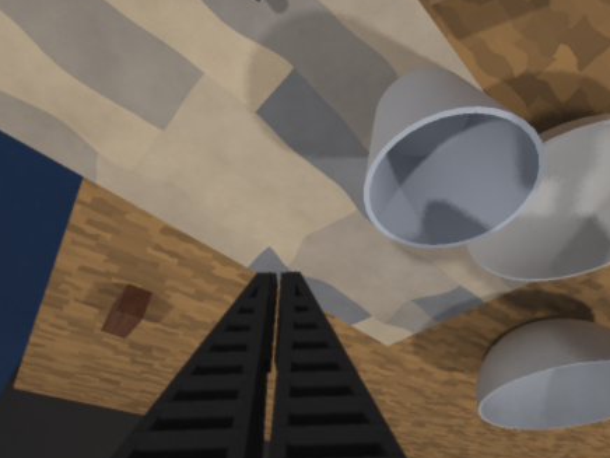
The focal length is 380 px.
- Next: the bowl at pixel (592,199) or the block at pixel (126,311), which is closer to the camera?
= bowl
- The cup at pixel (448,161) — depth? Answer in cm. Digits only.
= 25.4
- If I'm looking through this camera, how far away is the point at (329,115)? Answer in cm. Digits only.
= 25.2
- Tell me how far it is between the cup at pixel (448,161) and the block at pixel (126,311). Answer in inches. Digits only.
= 12.7
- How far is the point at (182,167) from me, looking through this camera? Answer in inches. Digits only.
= 11.3
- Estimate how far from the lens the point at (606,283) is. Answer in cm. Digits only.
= 37.1
